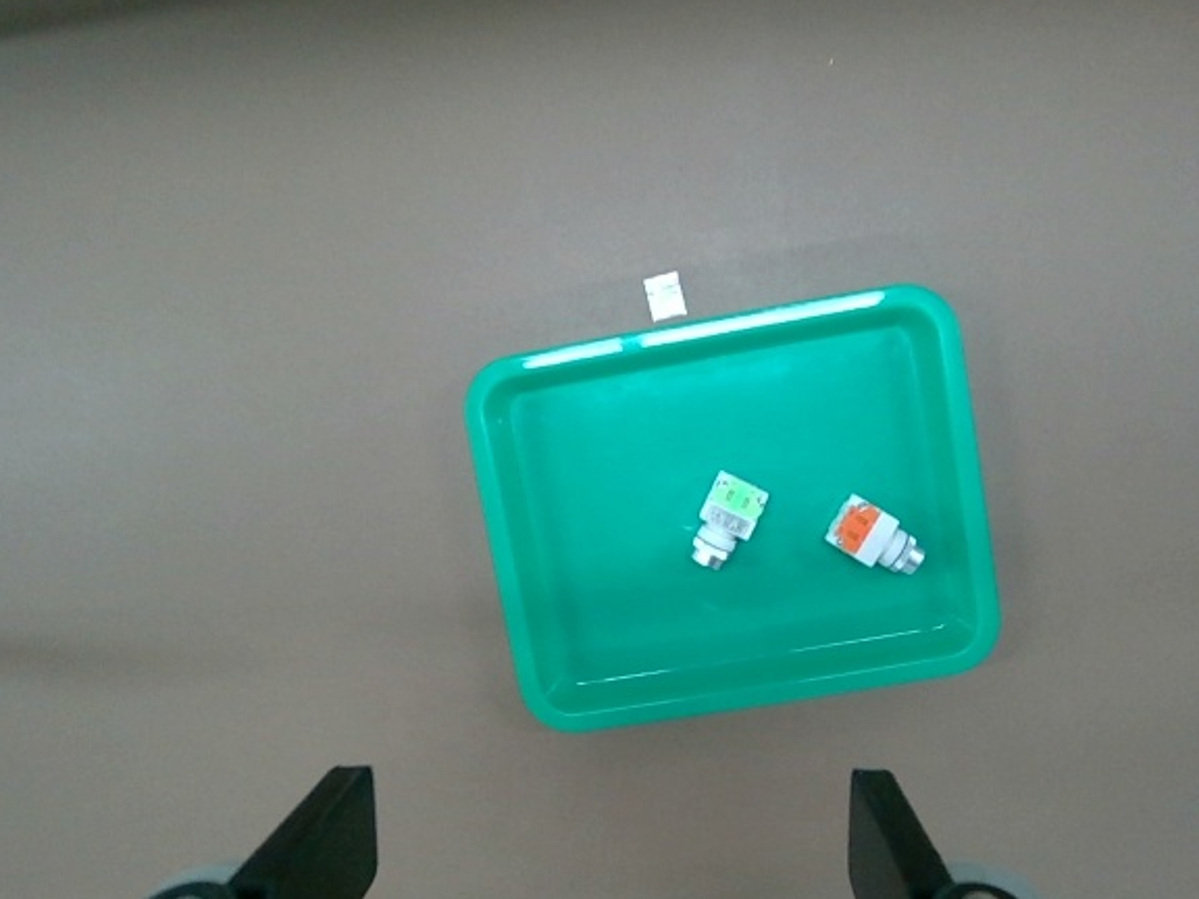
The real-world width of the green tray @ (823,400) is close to 32.9 cm.
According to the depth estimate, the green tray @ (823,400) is 55.7 cm from the camera.
